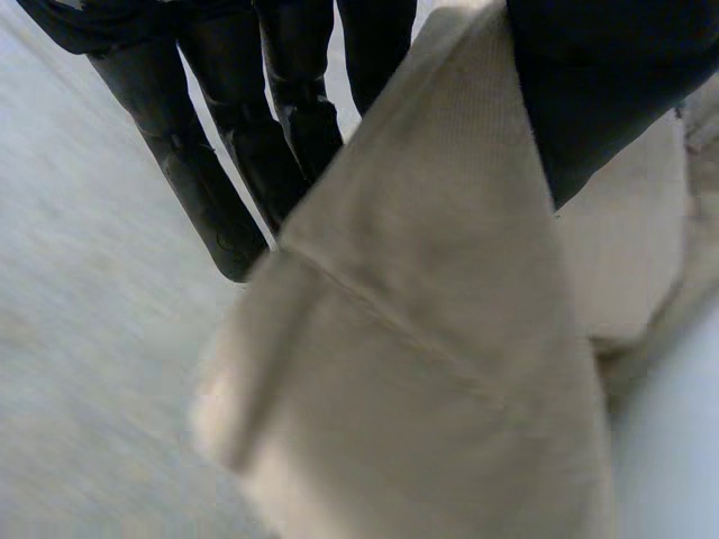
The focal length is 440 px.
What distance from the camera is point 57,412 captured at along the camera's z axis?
49.3 centimetres

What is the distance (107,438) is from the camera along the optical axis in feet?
1.653

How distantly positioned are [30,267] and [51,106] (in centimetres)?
21.1

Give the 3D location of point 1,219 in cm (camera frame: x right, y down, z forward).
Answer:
(-42.1, -6.3, 51.3)

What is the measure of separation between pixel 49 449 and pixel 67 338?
122 millimetres

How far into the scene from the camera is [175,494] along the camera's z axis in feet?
1.689

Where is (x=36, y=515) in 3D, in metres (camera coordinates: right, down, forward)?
(-0.347, 0.260, 0.469)

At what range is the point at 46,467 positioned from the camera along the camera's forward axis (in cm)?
48.0

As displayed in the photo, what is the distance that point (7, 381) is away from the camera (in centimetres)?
48.4

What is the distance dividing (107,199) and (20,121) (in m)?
0.137

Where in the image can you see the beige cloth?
(427,371)

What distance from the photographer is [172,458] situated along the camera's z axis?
52.1 centimetres

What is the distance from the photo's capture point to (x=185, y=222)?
582mm

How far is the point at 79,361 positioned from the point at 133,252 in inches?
5.60

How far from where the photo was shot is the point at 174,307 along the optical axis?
0.556 meters
